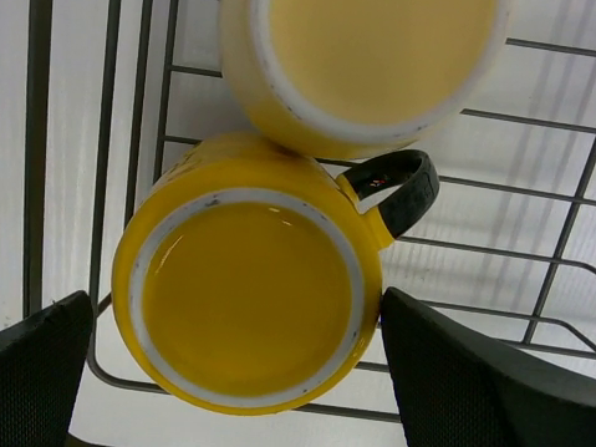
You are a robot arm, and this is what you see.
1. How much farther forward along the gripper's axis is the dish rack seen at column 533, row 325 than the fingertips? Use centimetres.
Approximately 4.7 centimeters
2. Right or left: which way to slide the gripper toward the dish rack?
Right
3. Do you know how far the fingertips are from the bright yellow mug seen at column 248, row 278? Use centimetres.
Approximately 1.2 centimeters
